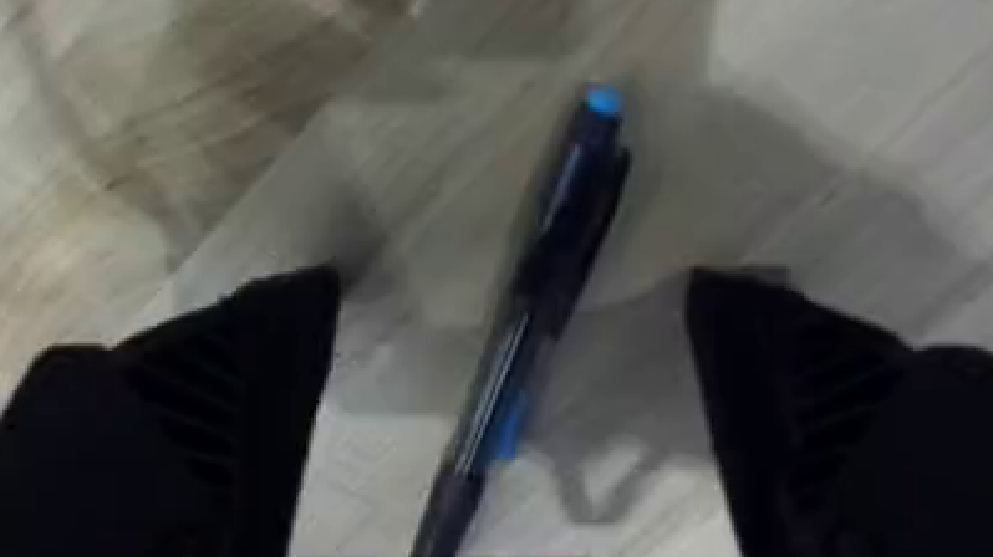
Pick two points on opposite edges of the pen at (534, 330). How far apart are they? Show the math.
Physical size ≈ 1.5 cm
Edge pixels: (496, 317), (559, 340)
Size in pixels = √((559 − 496)² + (340 − 317)²) = 67 px
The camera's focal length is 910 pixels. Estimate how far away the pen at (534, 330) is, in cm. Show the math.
Distance = focal length × physical size ÷ size in pixels = 910 × 1.5 ÷ 67 = 20.4 cm
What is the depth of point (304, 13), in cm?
18.2
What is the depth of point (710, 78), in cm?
18.6
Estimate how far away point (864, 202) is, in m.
0.196
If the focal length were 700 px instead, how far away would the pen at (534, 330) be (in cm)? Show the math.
Distance = focal length × physical size ÷ size in pixels = 700 × 1.5 ÷ 67 = 15.7 cm
